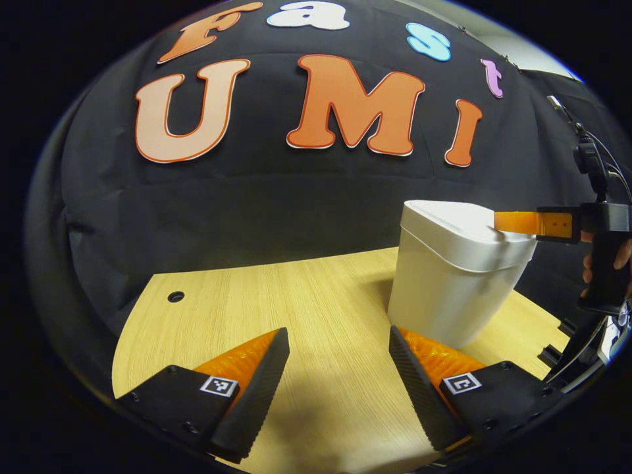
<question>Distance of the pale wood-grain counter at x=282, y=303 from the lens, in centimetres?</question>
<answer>The distance from the camera to the pale wood-grain counter at x=282, y=303 is 49 cm.</answer>
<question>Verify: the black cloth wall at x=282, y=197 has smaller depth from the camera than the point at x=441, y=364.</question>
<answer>no</answer>
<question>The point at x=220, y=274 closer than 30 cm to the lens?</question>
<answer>no</answer>
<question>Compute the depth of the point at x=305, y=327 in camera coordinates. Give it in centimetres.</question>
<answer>The point at x=305, y=327 is at a depth of 41 cm.</answer>
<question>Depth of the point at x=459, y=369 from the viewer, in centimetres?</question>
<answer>The point at x=459, y=369 sits 7 cm from the camera.</answer>
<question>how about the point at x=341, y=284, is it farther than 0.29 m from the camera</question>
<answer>yes</answer>
